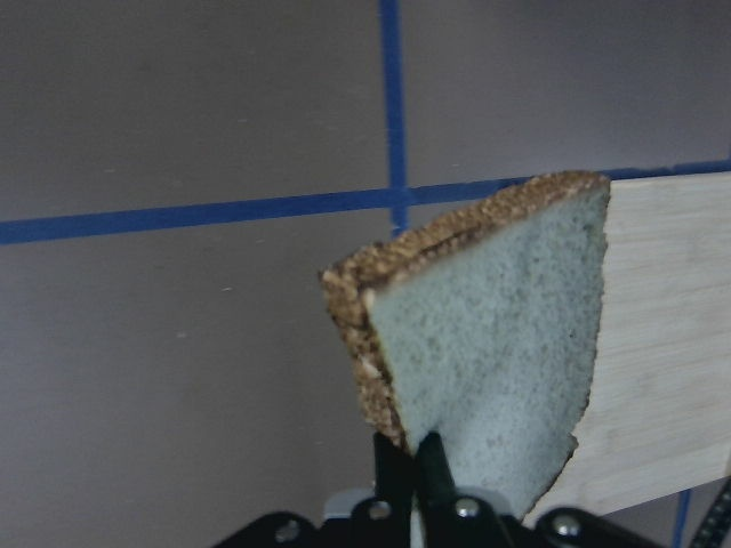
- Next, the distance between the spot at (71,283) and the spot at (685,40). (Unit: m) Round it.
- ~0.36 meters
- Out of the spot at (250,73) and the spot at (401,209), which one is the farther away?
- the spot at (401,209)
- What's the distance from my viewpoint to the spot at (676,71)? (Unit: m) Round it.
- ~0.31 meters
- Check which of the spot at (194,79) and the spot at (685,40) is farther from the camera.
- the spot at (685,40)
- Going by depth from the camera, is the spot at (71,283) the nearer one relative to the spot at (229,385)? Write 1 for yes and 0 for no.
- 1
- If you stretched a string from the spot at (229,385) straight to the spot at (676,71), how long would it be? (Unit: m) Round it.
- ~0.31 meters
